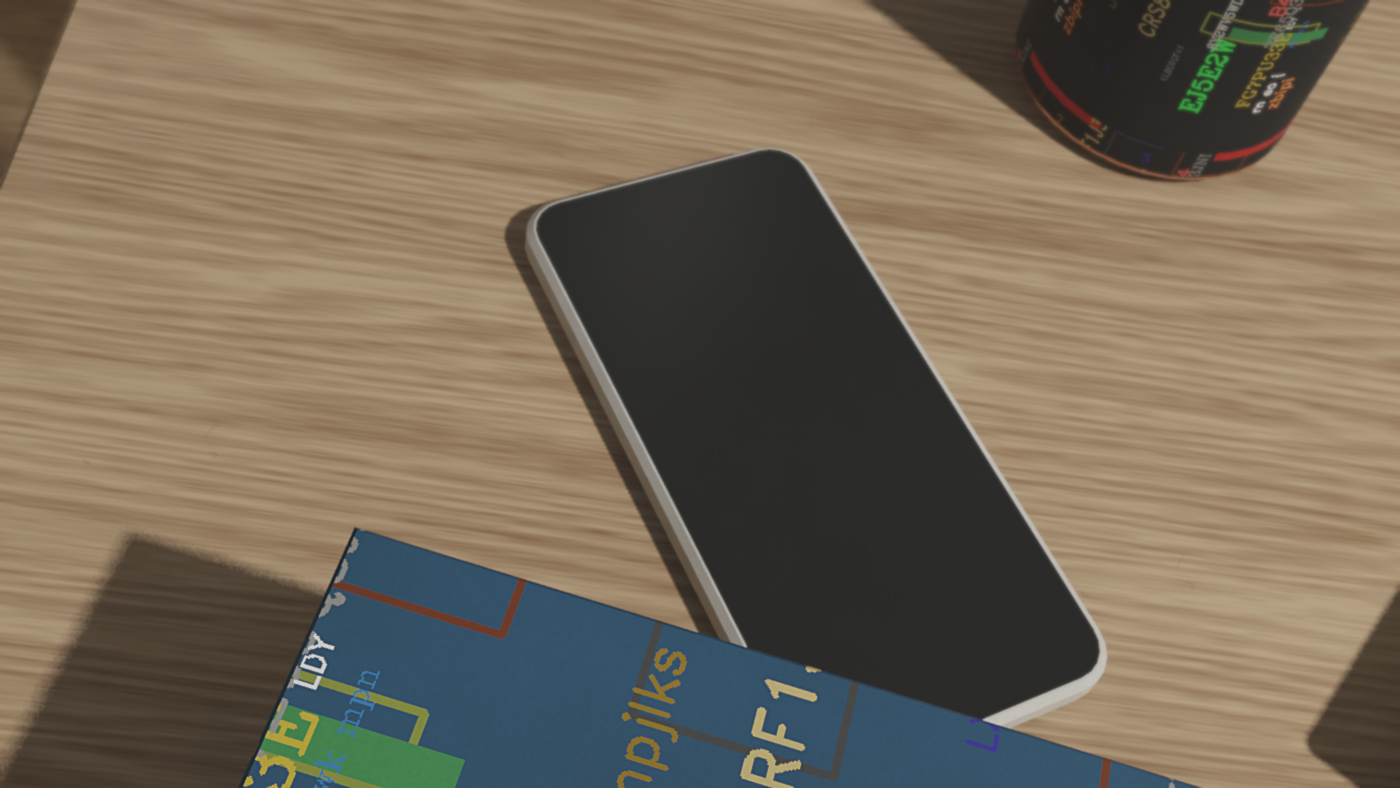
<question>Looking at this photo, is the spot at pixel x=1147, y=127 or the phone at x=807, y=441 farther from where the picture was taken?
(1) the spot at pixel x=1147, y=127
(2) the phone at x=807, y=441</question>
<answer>1</answer>
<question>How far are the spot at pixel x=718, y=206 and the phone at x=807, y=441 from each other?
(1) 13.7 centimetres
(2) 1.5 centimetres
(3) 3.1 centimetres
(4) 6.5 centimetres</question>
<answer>4</answer>
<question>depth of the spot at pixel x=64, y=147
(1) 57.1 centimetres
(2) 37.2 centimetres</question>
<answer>2</answer>
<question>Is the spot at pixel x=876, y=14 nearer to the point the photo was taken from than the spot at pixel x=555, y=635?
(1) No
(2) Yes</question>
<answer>1</answer>
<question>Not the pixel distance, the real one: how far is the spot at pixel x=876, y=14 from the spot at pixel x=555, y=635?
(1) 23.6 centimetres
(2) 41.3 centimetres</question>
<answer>1</answer>
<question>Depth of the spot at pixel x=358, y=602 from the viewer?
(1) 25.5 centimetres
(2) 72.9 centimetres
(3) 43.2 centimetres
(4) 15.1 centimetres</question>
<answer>1</answer>
